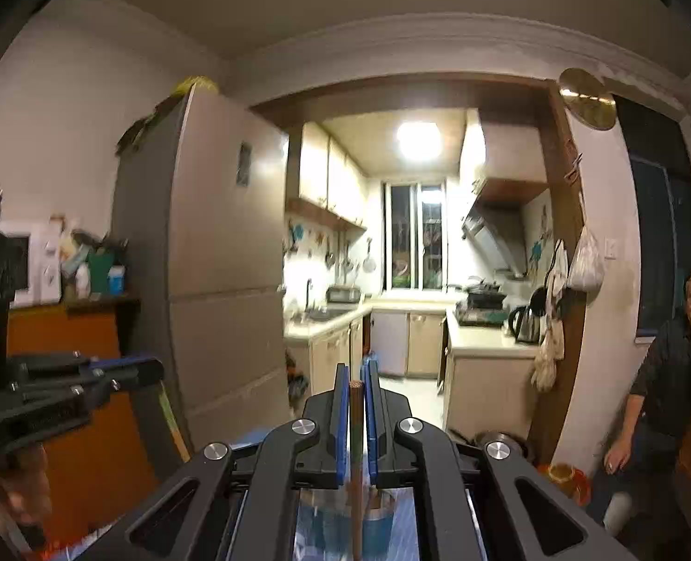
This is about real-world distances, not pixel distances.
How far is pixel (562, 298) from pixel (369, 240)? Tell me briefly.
About 2.567 m apart.
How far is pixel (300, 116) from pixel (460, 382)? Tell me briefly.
About 1.747 m apart.
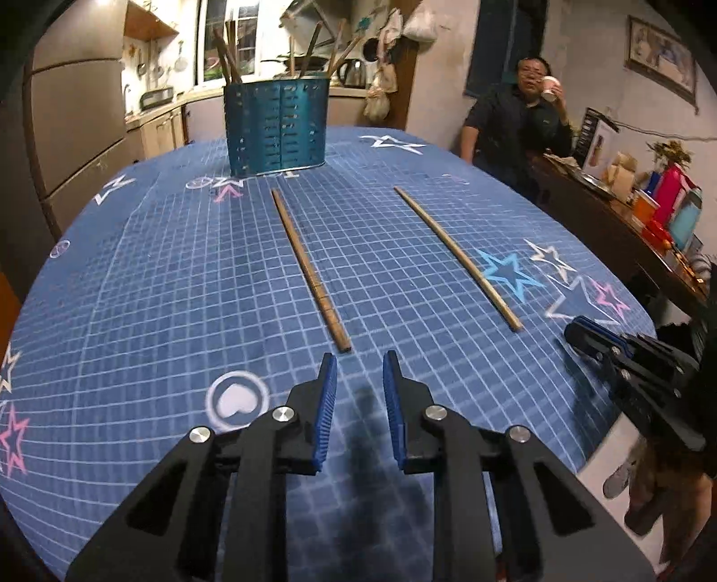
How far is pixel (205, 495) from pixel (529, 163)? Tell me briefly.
About 1.127 m apart.
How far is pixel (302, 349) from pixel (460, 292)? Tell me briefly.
About 0.127 m apart.
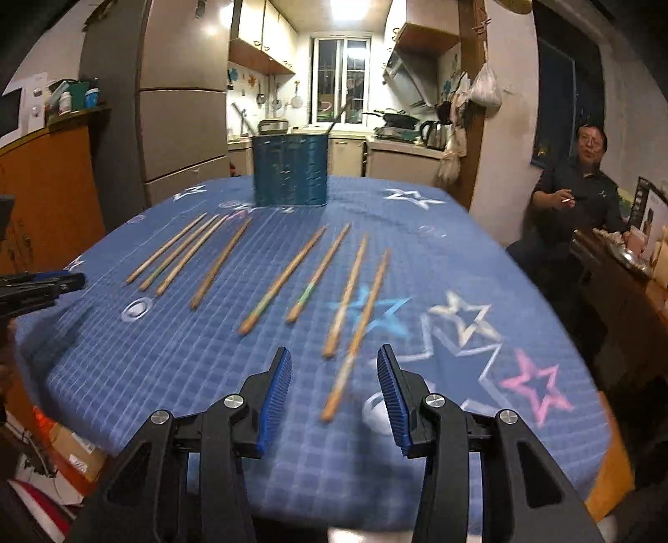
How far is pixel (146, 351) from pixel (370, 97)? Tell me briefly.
About 3.620 m apart.
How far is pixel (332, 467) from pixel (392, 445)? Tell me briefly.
About 0.037 m apart.
